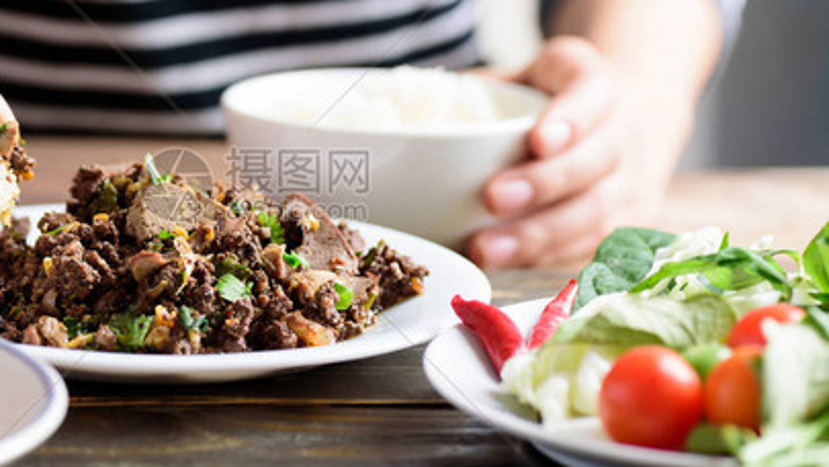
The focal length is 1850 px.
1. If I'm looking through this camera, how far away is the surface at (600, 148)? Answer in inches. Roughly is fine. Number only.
35
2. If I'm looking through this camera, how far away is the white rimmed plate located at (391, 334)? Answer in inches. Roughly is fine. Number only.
25
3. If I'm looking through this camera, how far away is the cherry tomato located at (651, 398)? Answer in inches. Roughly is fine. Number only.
21
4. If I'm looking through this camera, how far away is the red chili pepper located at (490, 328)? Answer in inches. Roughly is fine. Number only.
24
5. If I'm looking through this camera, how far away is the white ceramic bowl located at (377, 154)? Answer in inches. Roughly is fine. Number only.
32
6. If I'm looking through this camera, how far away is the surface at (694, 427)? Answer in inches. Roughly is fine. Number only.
21
